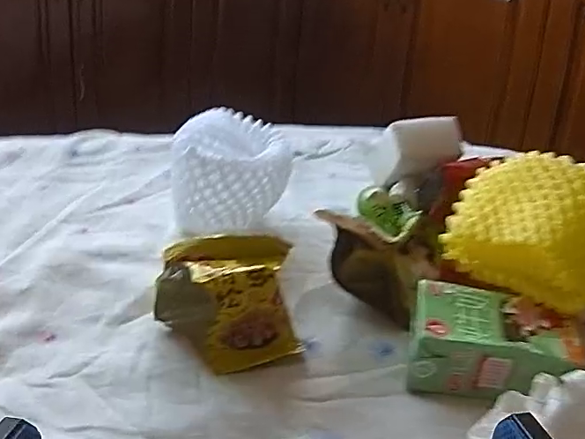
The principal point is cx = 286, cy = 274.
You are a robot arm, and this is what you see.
**Question:** how far is the yellow snack wrapper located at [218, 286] from the camera along each axis (x forward, y left, z up)? give three numbers in centimeters.
**Answer:** [23.3, 1.9, -1.0]

